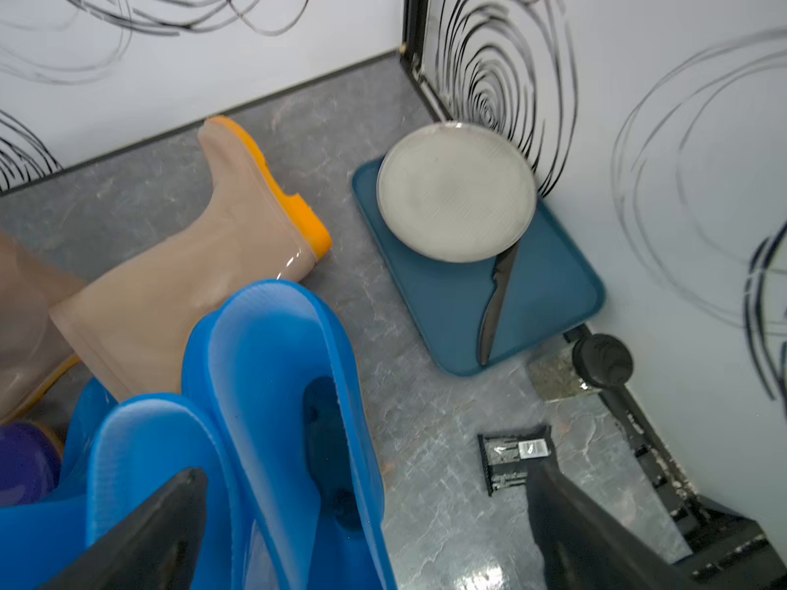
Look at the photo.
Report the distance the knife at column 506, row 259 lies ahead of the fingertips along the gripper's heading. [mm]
Still 331 mm.
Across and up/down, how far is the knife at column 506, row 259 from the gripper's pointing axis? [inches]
Go 6.8 in right and 2.4 in down.
